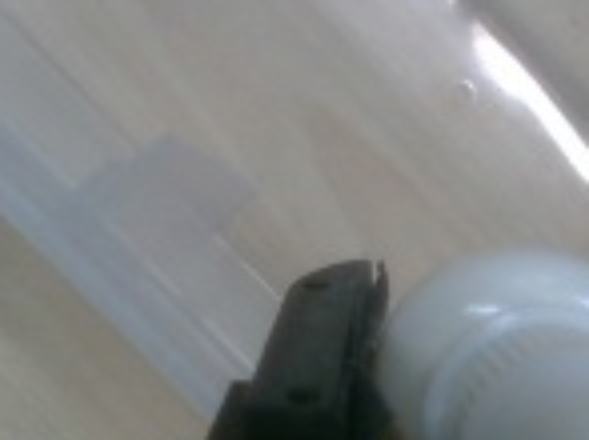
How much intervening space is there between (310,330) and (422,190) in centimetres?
13.9

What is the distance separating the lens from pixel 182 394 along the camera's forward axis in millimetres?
229

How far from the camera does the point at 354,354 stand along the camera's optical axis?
8.7cm

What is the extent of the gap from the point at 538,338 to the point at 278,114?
160mm

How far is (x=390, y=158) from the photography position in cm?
22.5

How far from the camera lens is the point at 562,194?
22.0 centimetres

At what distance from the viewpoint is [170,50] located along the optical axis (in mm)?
231

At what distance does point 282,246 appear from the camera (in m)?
0.23

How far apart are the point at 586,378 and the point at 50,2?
0.20m

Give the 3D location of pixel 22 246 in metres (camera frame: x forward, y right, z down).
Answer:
(0.234, -0.068, 0.007)

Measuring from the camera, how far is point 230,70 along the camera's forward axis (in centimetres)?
22.9

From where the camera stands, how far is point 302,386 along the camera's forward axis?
0.08 metres

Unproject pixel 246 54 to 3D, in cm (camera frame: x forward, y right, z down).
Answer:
(22.9, -1.1, -4.2)

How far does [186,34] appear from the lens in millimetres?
230

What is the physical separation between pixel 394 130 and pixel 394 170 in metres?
0.01

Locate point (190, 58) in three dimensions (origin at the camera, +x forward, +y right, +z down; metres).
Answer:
(0.230, -0.025, -0.041)

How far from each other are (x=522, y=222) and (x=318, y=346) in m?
0.15

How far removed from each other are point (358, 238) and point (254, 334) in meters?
0.04
